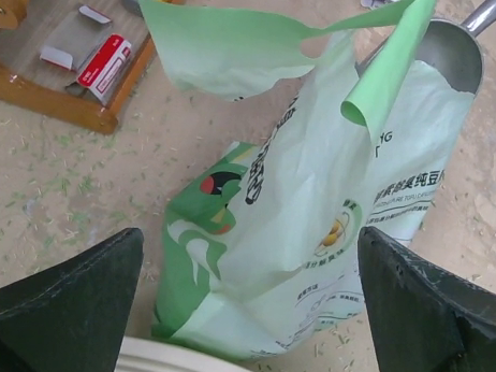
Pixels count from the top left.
If I poke the metal scoop near (x=450, y=47) on its right side, will it slide toward the centre of the photo?
=> Yes.
From the wrist camera's view, if the gripper slides left, is it moving toward or away from the metal scoop near (x=450, y=47)?
=> Away from.
